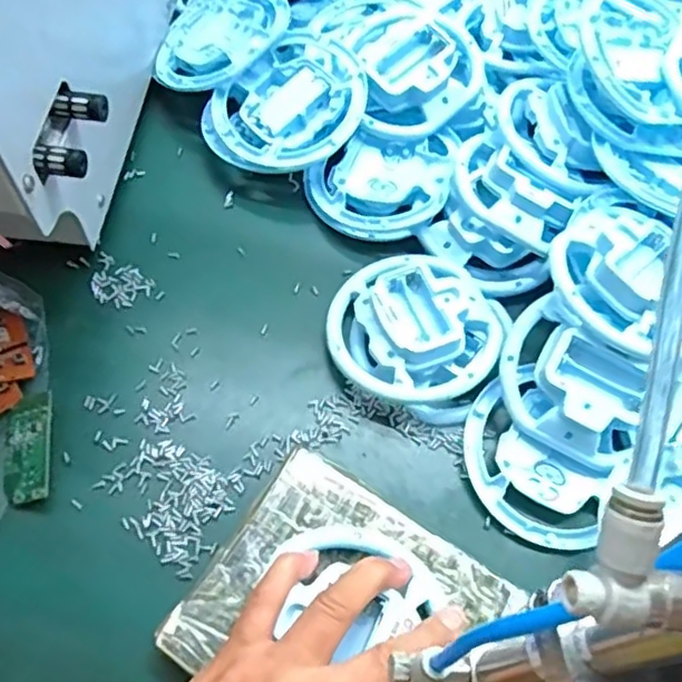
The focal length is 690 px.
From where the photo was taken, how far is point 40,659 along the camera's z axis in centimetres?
33.7

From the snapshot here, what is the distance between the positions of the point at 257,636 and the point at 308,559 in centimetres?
4.3

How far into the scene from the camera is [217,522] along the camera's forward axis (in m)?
0.37

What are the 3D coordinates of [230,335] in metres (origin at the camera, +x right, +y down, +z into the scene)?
(-0.069, -0.003, 0.430)

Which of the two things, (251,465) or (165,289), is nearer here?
(251,465)

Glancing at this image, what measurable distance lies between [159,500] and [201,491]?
0.074ft

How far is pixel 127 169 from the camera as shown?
0.48 metres

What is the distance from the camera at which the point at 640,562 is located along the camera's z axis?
102 mm

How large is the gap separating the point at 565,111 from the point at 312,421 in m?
0.26

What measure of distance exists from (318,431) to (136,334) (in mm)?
129

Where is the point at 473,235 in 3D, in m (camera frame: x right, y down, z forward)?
(0.084, -0.067, 0.438)

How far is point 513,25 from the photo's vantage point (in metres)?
0.49

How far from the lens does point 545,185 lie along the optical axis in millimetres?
434

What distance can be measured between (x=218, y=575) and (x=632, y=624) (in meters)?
0.27

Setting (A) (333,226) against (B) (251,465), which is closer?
(B) (251,465)

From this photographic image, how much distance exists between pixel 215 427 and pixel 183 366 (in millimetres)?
46

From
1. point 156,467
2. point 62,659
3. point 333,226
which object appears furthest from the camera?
point 333,226

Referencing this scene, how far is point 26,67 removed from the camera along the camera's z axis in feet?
1.08

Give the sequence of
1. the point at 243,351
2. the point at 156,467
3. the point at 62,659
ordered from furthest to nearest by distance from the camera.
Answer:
the point at 243,351 > the point at 156,467 > the point at 62,659

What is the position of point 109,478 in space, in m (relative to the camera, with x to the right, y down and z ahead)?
(-0.128, 0.076, 0.380)

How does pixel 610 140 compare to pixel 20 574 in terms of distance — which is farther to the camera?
pixel 610 140

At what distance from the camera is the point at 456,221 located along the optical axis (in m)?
0.44

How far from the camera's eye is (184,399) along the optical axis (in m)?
0.41
